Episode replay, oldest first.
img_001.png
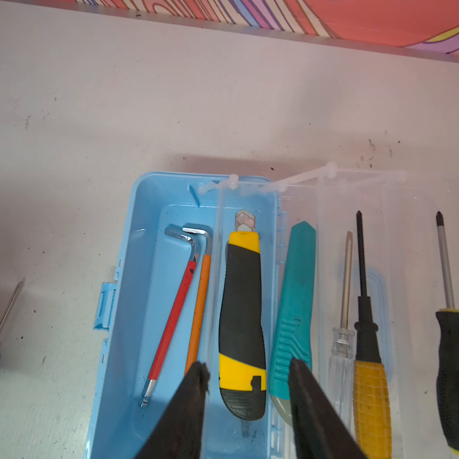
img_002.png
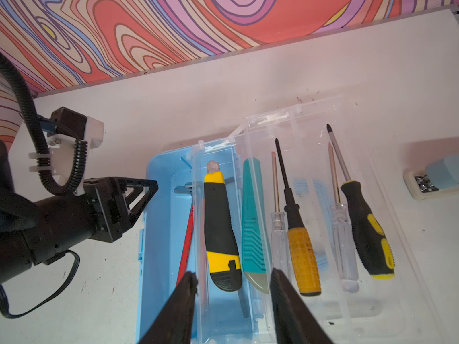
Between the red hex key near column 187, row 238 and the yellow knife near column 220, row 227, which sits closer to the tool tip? The yellow knife is the closer one.
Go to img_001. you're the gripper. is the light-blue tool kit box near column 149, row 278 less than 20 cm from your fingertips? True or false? false
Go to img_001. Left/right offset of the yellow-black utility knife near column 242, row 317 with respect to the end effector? Roughly 0.2 cm to the right for the yellow-black utility knife near column 242, row 317.
